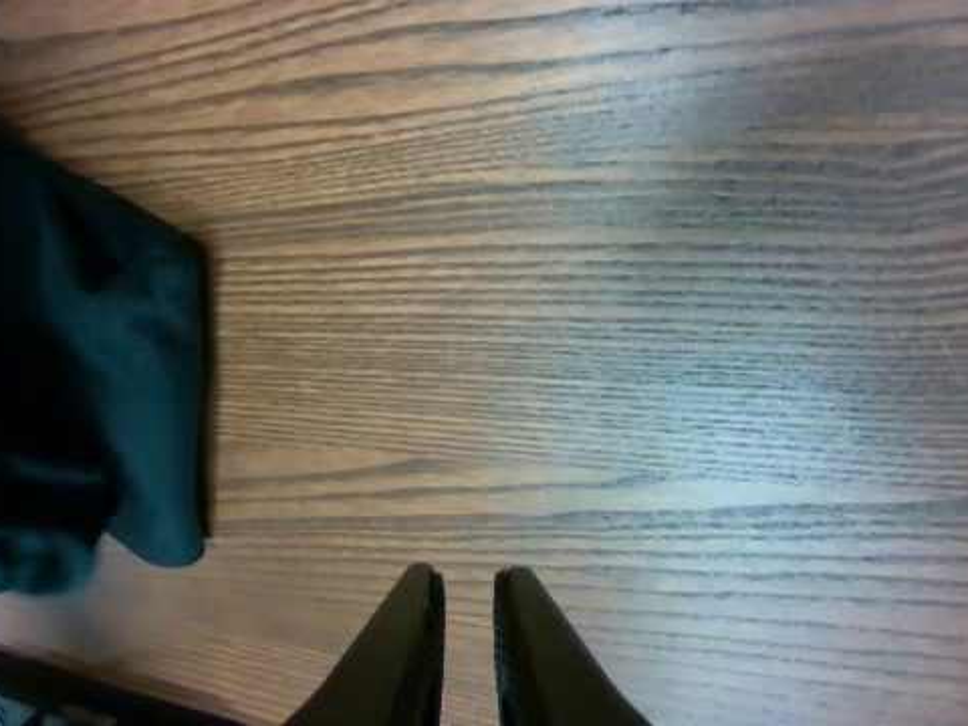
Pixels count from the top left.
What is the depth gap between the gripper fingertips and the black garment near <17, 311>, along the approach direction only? 6 in.
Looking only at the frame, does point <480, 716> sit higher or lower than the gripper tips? Lower.
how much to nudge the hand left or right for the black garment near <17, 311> Left by 6 in.
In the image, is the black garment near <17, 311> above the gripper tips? Yes.
